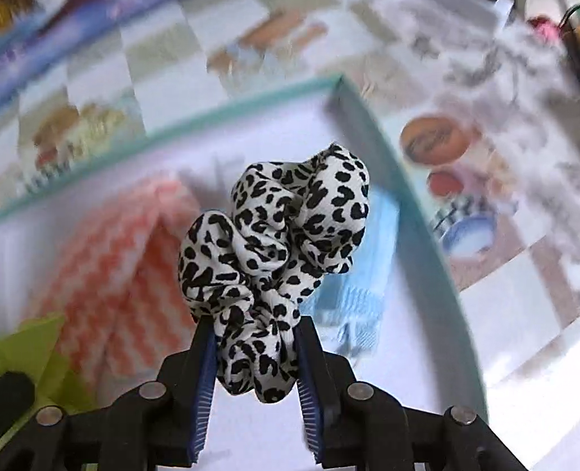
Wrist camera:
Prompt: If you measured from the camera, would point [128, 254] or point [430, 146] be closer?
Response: point [128, 254]

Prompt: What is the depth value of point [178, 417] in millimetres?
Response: approx. 71 millimeters

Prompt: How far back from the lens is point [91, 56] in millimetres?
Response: approx. 271 millimeters

